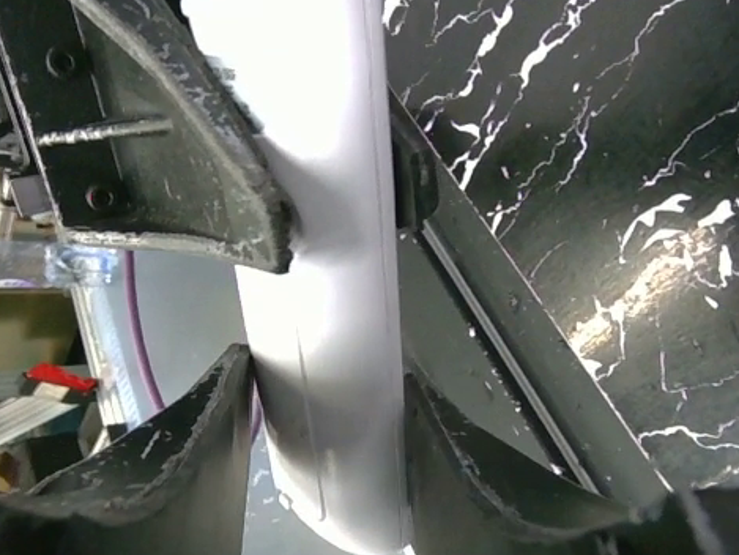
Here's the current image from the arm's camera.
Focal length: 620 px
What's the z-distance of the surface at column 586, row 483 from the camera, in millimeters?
301
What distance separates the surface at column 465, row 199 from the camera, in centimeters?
36.0
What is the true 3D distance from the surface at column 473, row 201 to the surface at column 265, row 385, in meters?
0.248
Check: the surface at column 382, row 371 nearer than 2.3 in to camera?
No.
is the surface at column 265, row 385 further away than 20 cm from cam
No.
